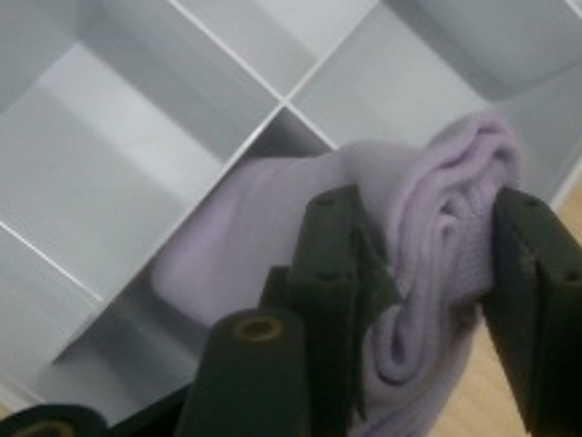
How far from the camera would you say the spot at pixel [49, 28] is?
Around 6.4 inches
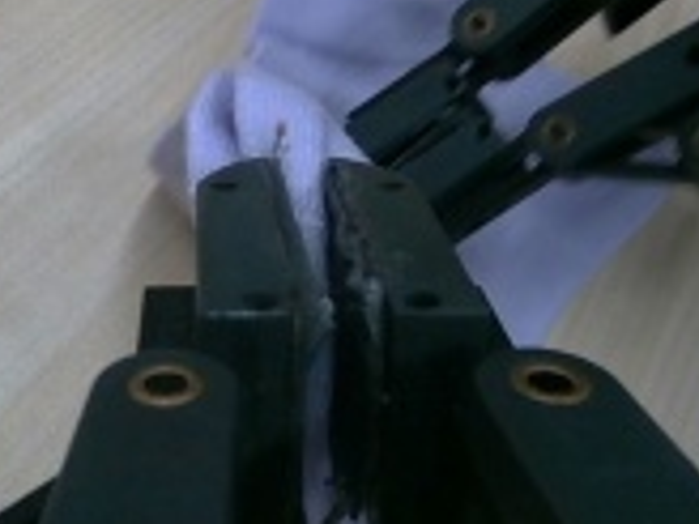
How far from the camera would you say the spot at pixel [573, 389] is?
Around 2.9 inches
